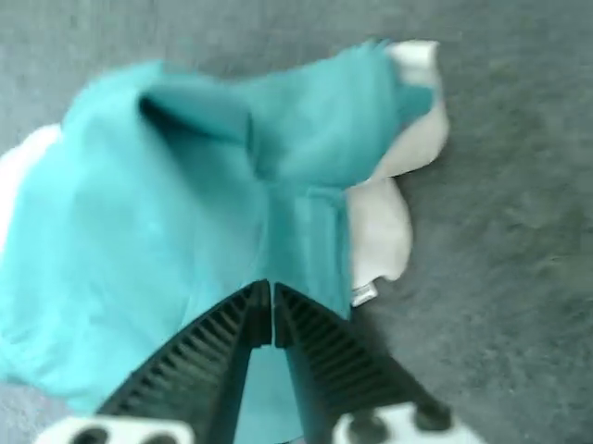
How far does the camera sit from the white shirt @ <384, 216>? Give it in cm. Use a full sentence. Looking through the camera, the white shirt @ <384, 216> is about 22 centimeters away.
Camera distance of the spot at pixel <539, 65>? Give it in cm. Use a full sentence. Seen from the camera, the spot at pixel <539, 65> lies at a depth of 21 centimeters.
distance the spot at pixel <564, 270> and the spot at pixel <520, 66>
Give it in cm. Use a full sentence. The estimated distance from the spot at pixel <520, 66> to the spot at pixel <564, 270> is 11 centimeters.
